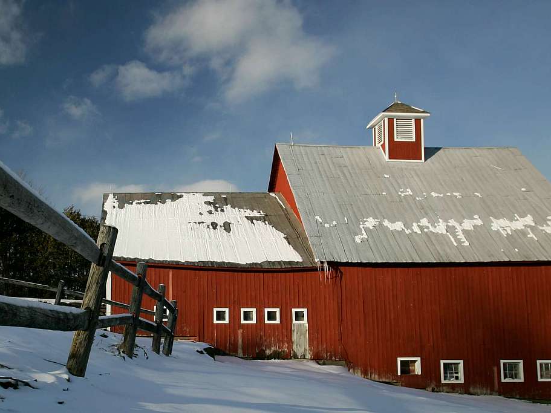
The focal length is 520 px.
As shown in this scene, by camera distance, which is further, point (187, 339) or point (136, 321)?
point (187, 339)

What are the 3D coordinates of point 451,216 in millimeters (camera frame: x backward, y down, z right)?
(-18034, 323, 5816)

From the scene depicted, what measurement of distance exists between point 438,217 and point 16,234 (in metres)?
20.9

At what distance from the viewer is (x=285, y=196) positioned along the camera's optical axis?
20147mm

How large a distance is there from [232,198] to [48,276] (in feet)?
45.3

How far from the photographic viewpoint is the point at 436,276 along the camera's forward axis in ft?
53.6

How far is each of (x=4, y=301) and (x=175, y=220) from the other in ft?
50.8

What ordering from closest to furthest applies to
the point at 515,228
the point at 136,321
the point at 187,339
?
the point at 136,321
the point at 187,339
the point at 515,228

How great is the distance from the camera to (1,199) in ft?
7.19

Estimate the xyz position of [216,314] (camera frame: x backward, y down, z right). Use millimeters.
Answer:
(-15746, 3273, -1798)

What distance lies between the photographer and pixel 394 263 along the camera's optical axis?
53.0 feet

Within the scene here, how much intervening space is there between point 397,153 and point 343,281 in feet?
23.1

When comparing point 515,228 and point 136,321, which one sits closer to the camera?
point 136,321

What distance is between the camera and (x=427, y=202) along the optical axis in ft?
60.9

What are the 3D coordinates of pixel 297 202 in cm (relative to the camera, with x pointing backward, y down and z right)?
(-1762, -14, 73)

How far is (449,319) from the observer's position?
53.1 ft

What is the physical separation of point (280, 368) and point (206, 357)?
2857 mm

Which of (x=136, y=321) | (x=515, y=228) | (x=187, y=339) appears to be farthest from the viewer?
(x=515, y=228)

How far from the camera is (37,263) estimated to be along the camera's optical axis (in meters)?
26.8

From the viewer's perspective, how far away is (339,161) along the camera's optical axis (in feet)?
67.1

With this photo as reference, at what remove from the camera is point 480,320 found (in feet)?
53.5

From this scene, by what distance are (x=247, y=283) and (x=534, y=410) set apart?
8175mm
